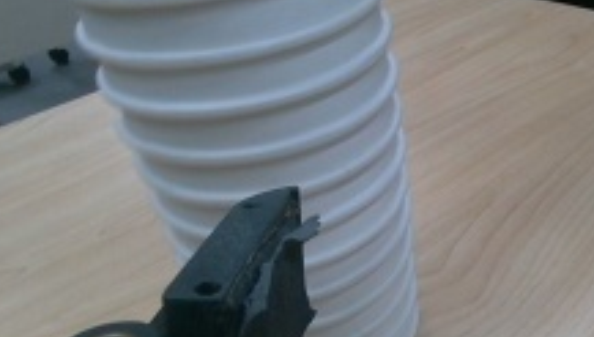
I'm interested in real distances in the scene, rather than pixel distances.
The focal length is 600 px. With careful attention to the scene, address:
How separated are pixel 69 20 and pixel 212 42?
4.948ft

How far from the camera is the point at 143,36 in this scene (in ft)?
0.504

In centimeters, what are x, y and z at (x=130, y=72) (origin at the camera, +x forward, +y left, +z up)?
(16.2, 4.1, 2.4)

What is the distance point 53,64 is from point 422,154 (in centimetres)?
218.9

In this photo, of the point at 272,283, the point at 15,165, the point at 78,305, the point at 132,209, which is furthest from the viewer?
the point at 15,165

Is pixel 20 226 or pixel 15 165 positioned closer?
pixel 20 226

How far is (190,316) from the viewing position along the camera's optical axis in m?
0.073

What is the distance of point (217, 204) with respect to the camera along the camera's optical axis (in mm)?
173

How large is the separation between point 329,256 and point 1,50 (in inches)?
58.77

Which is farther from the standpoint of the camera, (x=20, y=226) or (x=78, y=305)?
(x=20, y=226)

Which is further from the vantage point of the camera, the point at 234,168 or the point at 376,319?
the point at 376,319

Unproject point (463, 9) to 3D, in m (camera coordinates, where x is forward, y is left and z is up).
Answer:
(0.553, -0.158, 0.151)

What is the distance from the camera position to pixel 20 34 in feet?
4.904

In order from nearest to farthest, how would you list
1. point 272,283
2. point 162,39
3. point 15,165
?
point 272,283
point 162,39
point 15,165

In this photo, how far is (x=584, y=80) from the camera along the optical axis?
39.9 centimetres

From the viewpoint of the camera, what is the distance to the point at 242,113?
15.6 centimetres

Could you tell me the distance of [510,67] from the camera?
434 millimetres

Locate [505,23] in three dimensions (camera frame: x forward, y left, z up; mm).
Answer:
(508, -184, 129)

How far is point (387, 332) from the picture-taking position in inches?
8.55

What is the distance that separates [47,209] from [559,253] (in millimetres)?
287

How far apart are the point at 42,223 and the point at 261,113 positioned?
246 millimetres

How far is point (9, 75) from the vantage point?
2260 mm
